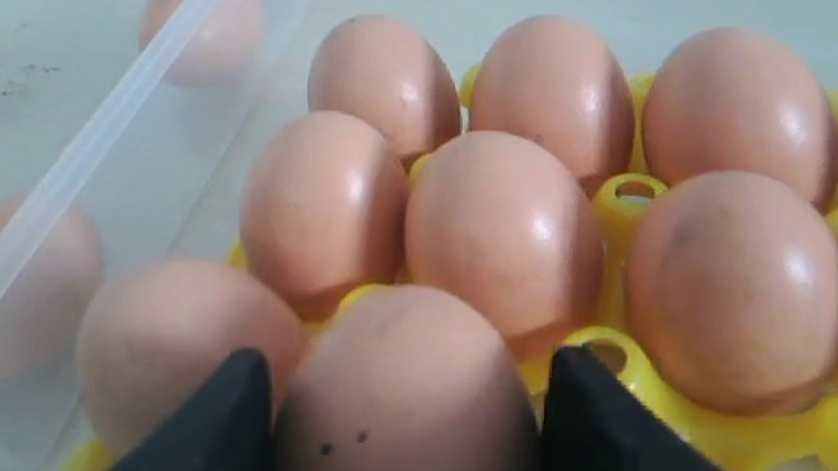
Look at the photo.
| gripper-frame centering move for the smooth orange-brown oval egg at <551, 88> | right 3 cm and up 3 cm |
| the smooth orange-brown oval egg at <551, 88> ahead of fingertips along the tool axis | 8 cm |
